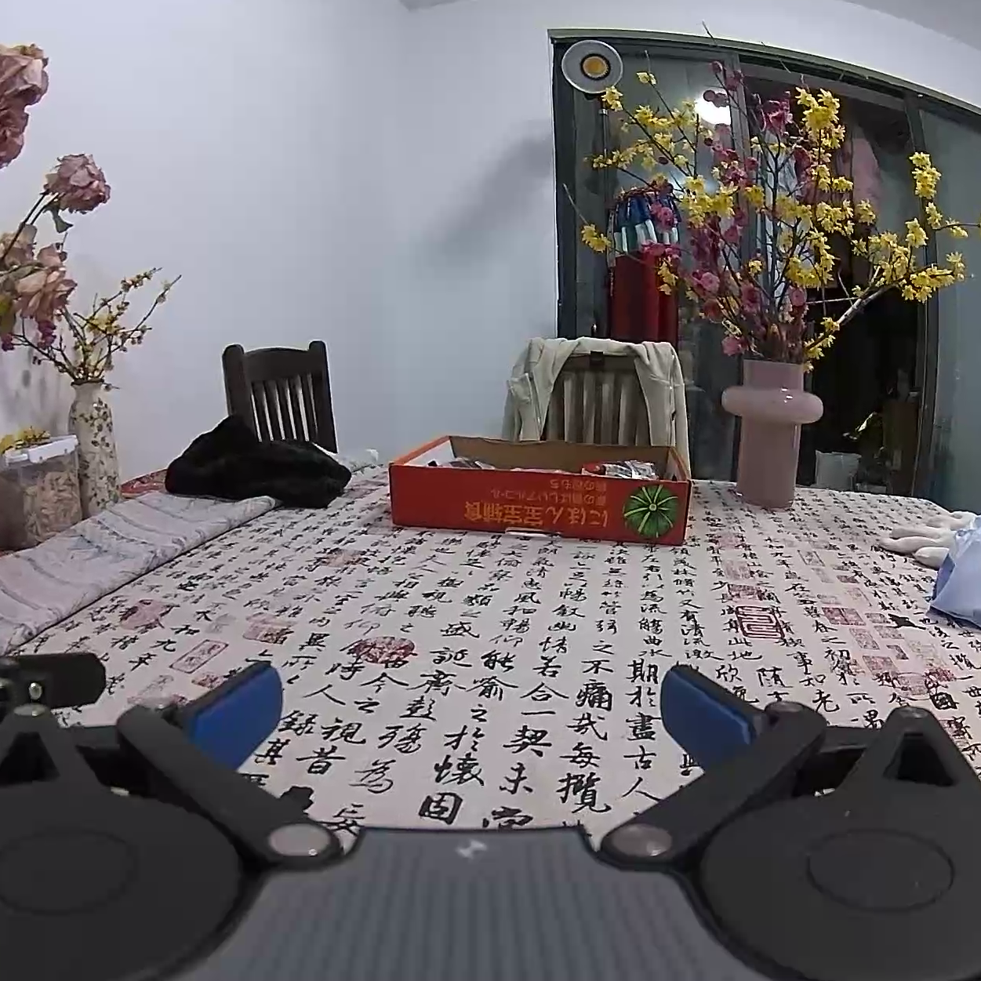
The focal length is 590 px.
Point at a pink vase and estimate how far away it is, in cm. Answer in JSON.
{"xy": [769, 399], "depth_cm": 68.1}
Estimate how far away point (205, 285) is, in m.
1.005
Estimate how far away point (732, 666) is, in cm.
34.7
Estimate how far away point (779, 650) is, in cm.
36.3
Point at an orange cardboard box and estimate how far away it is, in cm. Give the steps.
Location: (569, 502)
Endpoints: (390, 479), (690, 497)
Size in pixels = sqrt((690 - 390)^2 + (497 - 479)^2) = 301 px
Physical size: about 31.6 cm
Depth = focal length * physical size / size in pixels = 590 * 31.6 / 301 = 61.9 cm
